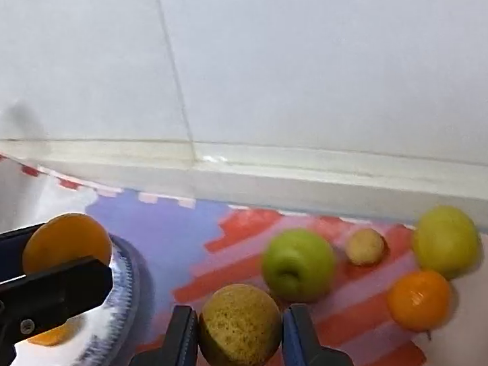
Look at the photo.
[request] If the small pale fruit at <364, 247> and the speckled yellow-brown fruit at <238, 329> traded places in a tray, with the speckled yellow-brown fruit at <238, 329> moving to where the small pale fruit at <364, 247> is, which way in the image would the speckled yellow-brown fruit at <238, 329> move, left or right?
[reply] Right.
[request] A horizontal scan of the image sees the speckled yellow-brown fruit at <238, 329> before the small pale fruit at <364, 247>. At which edge, left or right, does the scan finish?
[reply] Right.
[request] With view-space z negative in front of the camera, would the small pale fruit at <364, 247> or the speckled yellow-brown fruit at <238, 329> have a z of smaller magnitude? Answer the speckled yellow-brown fruit at <238, 329> or the small pale fruit at <364, 247>.
[reply] The speckled yellow-brown fruit.
